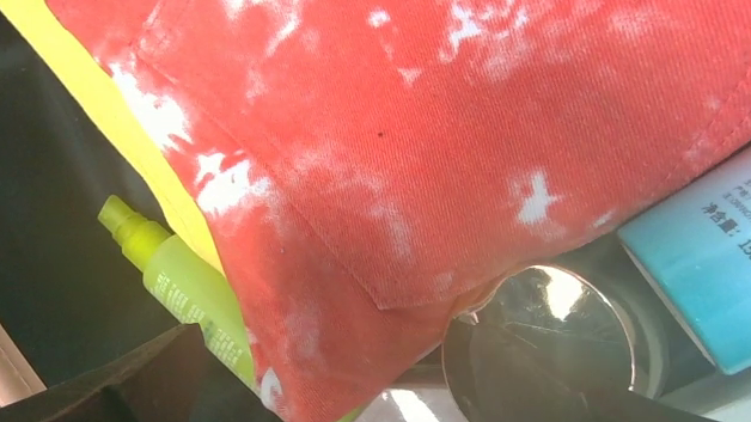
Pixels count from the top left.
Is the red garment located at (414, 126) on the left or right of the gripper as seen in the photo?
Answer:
Right
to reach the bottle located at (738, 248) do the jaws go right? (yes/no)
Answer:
Yes
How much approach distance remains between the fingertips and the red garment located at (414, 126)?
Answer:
4 cm
